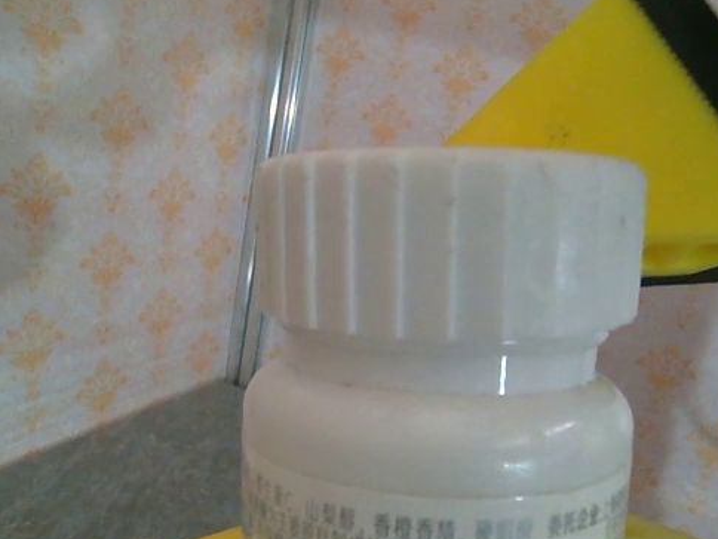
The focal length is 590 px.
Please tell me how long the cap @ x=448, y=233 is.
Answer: 44 mm
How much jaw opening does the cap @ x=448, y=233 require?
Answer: 19 mm
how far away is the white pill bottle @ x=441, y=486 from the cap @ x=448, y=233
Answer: 24 mm
